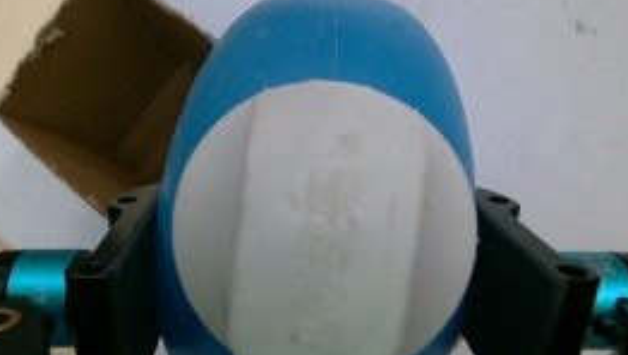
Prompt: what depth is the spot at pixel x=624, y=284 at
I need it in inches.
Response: 3.4 inches.

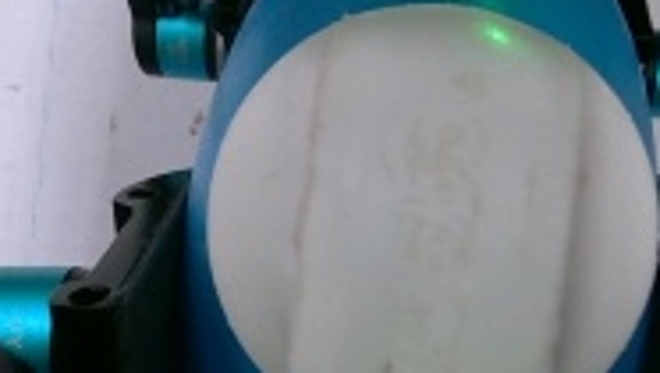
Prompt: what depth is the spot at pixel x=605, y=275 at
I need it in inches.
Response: 2.9 inches.

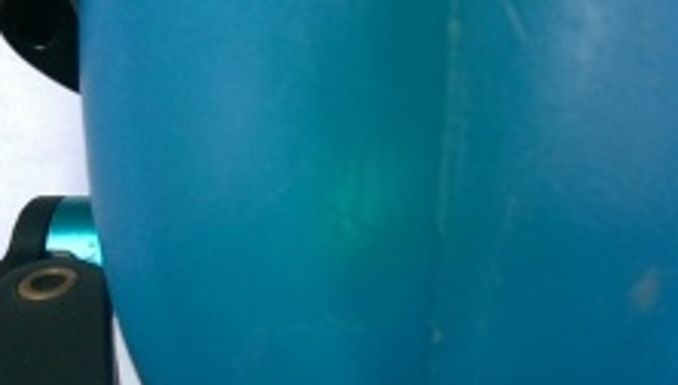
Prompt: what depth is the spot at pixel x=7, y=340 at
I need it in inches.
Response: 2.3 inches.

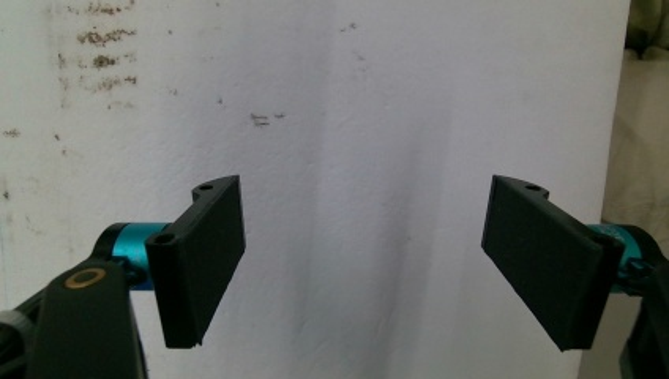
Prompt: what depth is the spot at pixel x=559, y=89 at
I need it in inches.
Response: 6.1 inches.

